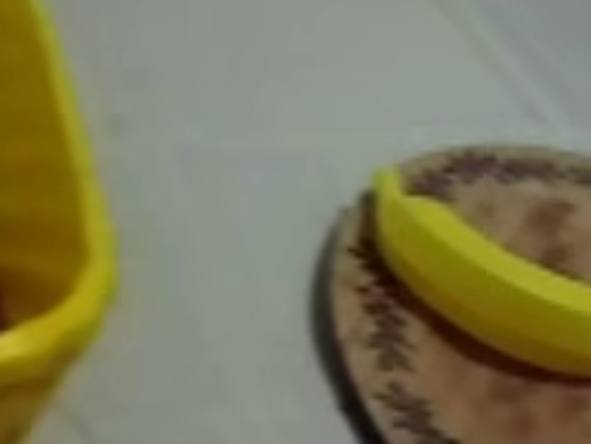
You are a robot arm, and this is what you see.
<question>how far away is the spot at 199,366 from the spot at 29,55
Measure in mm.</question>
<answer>124</answer>
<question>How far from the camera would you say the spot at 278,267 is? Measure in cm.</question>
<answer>43.5</answer>
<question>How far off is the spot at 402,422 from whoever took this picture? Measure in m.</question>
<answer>0.365</answer>
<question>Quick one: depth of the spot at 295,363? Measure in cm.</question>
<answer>39.4</answer>
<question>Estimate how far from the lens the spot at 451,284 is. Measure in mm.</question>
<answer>409</answer>
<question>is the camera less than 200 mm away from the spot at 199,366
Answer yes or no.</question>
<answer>no</answer>
